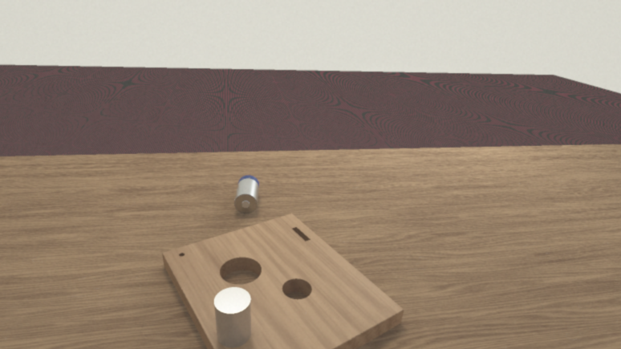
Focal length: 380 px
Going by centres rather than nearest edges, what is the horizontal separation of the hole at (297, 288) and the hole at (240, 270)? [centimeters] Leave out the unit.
7

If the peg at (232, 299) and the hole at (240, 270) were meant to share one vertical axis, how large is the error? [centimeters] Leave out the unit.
9

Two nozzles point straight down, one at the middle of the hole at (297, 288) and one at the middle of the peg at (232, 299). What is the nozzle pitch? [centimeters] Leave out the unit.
8

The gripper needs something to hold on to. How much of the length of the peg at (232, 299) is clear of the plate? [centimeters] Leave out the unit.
4

